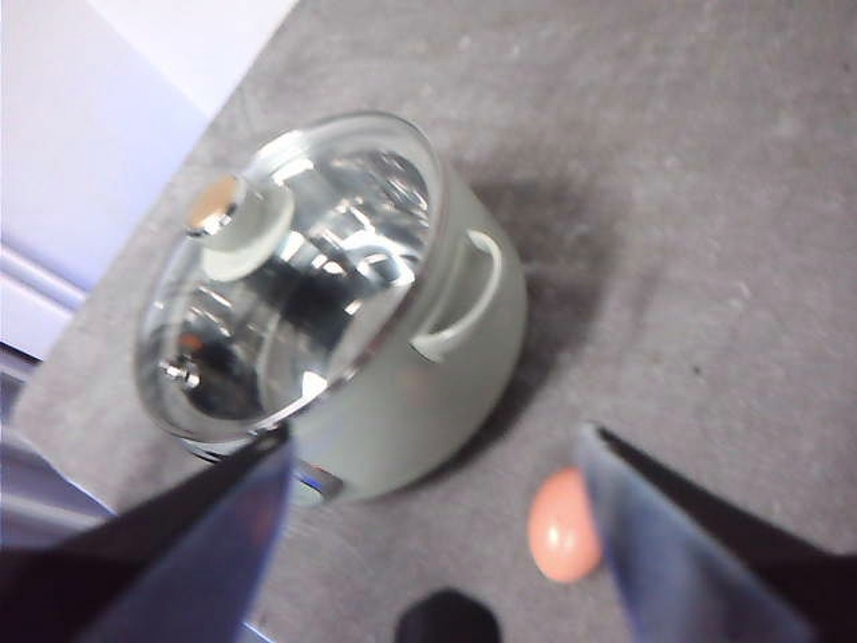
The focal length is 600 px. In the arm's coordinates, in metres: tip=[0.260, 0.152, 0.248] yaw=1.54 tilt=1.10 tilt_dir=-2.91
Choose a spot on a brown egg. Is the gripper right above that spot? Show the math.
Brown egg: at (564, 536)
Spot straight below the gripper: (651, 638)
Offset right in the picture ≈ -0.028 m
Offset up in the picture ≈ 0.044 m
Picture right, in the arm's axes = (cos(yaw), sin(yaw)) = (cos(1.54), sin(1.54)) = (0.031, 1.000)
Picture up, in the arm's axes = (-sin(yaw), cos(yaw)) = (-1.000, 0.031)
Move = offset right * picture right + offset up * picture up = -0.028 * (0.031, 1.000) + 0.044 * (-1.000, 0.031) = (-0.045, -0.027) m
New position = tip + move = (0.260, 0.152) + (-0.045, -0.027) = (0.215, 0.125) m
Distance to move = sqrt((-0.045)^2 + (-0.027)^2) = 0.052 m
Lined up (within 0.02 m)? 0.052 >= 0.02, so no
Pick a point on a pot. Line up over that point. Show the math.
Pot: at (338, 295)
Spot straight below the gripper: (651, 638)
Offset right in the picture ≈ -0.189 m
Offset up in the picture ≈ 0.258 m
Picture right, in the arm's axes = (cos(yaw), sin(yaw)) = (cos(1.54), sin(1.54)) = (0.031, 1.000)
Picture up, in the arm's axes = (-sin(yaw), cos(yaw)) = (-1.000, 0.031)
Move = offset right * picture right + offset up * picture up = -0.189 * (0.031, 1.000) + 0.258 * (-1.000, 0.031) = (-0.264, -0.181) m
New position = tip + move = (0.260, 0.152) + (-0.264, -0.181) = (-0.004, -0.029) m
Distance to move = sqrt((-0.264)^2 + (-0.181)^2) = 0.320 m
Lined up before the move (within 0.02 m)? 0.320 >= 0.02, so no
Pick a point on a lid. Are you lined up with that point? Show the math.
Lid: at (301, 251)
Spot straight below the gripper: (651, 638)
Offset right in the picture ≈ -0.194 m
Offset up in the picture ≈ 0.271 m
Picture right, in the arm's axes = (cos(yaw), sin(yaw)) = (cos(1.54), sin(1.54)) = (0.031, 1.000)
Picture up, in the arm's axes = (-sin(yaw), cos(yaw)) = (-1.000, 0.031)
Move = offset right * picture right + offset up * picture up = -0.194 * (0.031, 1.000) + 0.271 * (-1.000, 0.031) = (-0.277, -0.186) m
New position = tip + move = (0.260, 0.152) + (-0.277, -0.186) = (-0.017, -0.034) m
Distance to move = sqrt((-0.277)^2 + (-0.186)^2) = 0.334 m
Lined up (within 0.02 m)? 0.334 >= 0.02, so no
